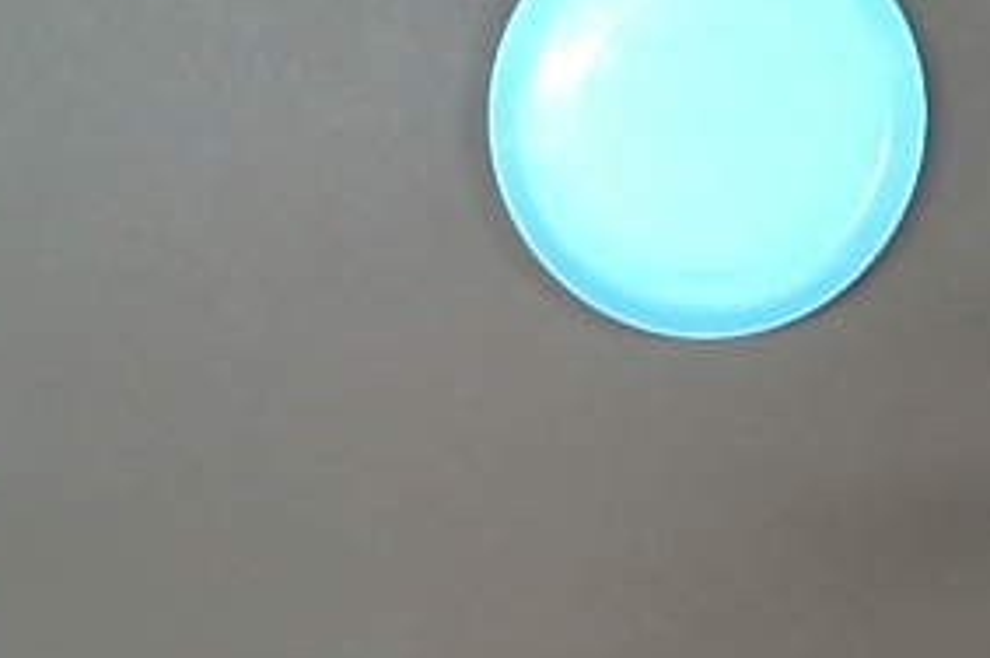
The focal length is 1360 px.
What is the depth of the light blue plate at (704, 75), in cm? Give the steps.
True span ≈ 18.5 cm
Edges: (491, 117), (925, 117)
Span in the image = 925 - 491 = 434 px
Depth = focal length × true span / span in the image = 1360 × 18.5 / 434 = 58.0 cm
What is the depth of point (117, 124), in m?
0.603
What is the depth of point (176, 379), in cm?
62.5
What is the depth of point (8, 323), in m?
0.623
